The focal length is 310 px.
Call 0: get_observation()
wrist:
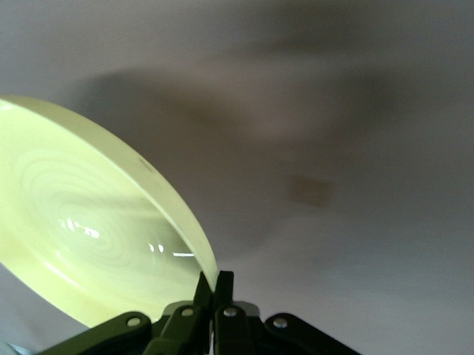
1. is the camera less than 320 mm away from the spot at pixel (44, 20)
Yes.
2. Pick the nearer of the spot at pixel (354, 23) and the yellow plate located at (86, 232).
The spot at pixel (354, 23).
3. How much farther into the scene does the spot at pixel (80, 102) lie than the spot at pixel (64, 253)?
49 mm.
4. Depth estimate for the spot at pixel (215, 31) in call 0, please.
186 mm.
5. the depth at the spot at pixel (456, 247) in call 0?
203 mm.
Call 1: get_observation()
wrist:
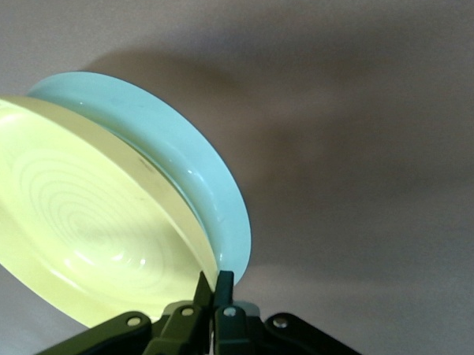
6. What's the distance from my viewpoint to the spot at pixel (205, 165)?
151 mm.
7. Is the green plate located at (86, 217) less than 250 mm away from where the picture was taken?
Yes.
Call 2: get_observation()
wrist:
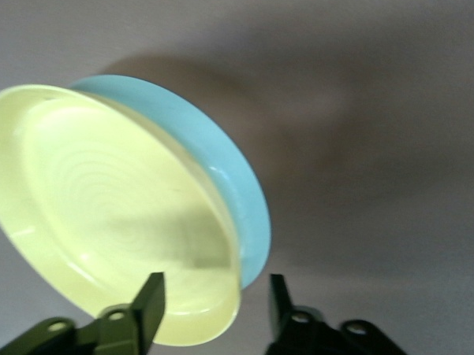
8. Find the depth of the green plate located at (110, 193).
183 mm.
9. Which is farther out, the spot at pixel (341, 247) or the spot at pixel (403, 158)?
The spot at pixel (341, 247).
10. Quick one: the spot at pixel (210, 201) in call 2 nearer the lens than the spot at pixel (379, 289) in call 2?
Yes.
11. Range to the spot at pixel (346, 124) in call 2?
145 mm.
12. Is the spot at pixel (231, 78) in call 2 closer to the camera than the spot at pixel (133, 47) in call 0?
Yes.
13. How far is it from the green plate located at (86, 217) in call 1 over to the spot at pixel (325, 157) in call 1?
133 mm.
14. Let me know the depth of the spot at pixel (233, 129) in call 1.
157 mm.
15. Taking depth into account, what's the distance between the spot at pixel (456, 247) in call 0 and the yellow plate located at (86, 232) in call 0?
240 mm.
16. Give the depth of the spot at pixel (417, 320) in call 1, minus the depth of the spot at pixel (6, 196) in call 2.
-29 mm.
